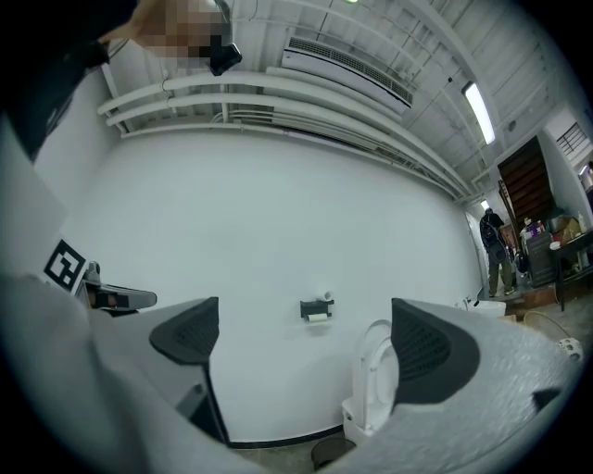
1. In the actual world, the surface at [370, 285] is how far from the surface at [208, 151]? Answer in m.
1.680
2. Where in the image do you see any holder, and how far from the camera (in m)?
[317, 306], 0.712 m
